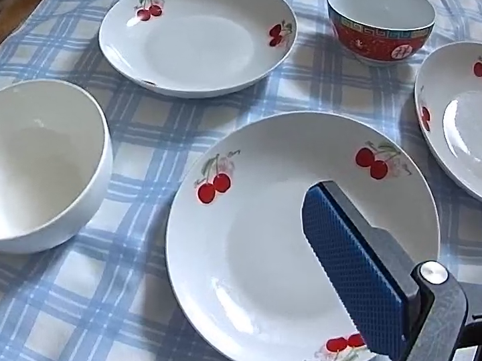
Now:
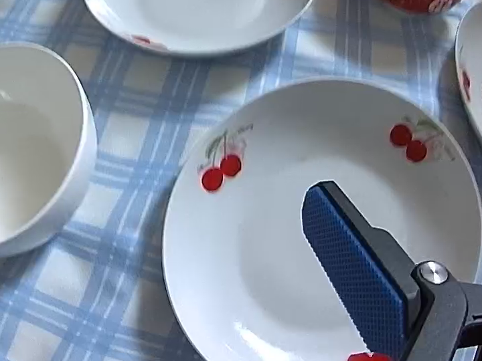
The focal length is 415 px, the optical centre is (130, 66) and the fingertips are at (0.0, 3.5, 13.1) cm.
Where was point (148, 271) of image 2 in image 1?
[153, 267]
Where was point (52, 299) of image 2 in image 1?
[69, 293]
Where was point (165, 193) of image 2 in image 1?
[167, 204]
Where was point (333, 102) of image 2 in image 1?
[308, 131]
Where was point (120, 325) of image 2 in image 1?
[128, 313]
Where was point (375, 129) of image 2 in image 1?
[343, 152]
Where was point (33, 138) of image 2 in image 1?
[57, 158]
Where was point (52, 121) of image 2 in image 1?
[75, 144]
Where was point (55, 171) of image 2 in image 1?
[76, 184]
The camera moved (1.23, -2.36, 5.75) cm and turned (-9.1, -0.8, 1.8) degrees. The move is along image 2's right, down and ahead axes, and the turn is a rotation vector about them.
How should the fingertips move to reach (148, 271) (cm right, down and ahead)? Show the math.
In image 1: (153, 267)
Lens distortion: large, but it mostly cancels out here
With the camera's turn undone = (153, 267) rotated by (9.1, 0.8, -1.8) degrees = (162, 190)
Disparity in y = 190 - 271 = -81 px
Pixels from centre = 190 - 66 = 124 px
Depth = (focal length * move down - pixels from centre * move ahead) / disparity = (415 * (-2.36) - 124 * 5.75) / (-81) = (-979.4 - 713) / (-81) = -1692.4 / (-81) = 20.9 cm
Right of the camera ≈ 1.0 cm
Down from the camera ≈ 11.4 cm
Offset = (right, down, depth) - fingertips = (1.0, 11.4, 20.9) - (0.0, 3.5, 13.1) = (1.0, 7.9, 7.8) cm
Between the fingers? no
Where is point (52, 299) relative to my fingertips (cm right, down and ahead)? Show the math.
In image 1: (69, 293)
Lens distortion: large, but it mostly cancels out here
With the camera's turn undone = (69, 293) rotated by (9.1, 0.8, -1.8) degrees = (85, 215)
Disparity in y = 215 - 299 = -84 px
Pixels from centre = 215 - 66 = 149 px
Depth = (focal length * move down - pixels from centre * move ahead) / disparity = (415 * (-2.36) - 149 * 5.75) / (-84) = (-979.4 - 856.75) / (-84) = -1836.15 / (-84) = 21.9 cm
Right of the camera ≈ -4.7 cm
Down from the camera ≈ 14.2 cm
Offset = (right, down, depth) - fingertips = (-4.7, 14.2, 21.9) - (0.0, 3.5, 13.1) = (-4.7, 10.7, 8.8) cm
Between the fingers? no
